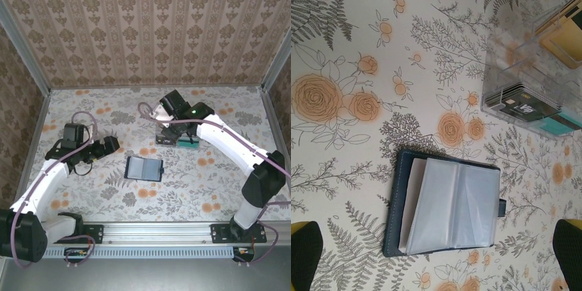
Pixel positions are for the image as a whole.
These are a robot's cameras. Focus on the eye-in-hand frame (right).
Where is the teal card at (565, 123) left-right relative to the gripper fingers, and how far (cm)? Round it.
right: 20 centimetres
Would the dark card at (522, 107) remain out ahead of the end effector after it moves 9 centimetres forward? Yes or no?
yes
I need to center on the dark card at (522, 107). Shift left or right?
right
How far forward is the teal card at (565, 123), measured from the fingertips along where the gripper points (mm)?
271 millimetres
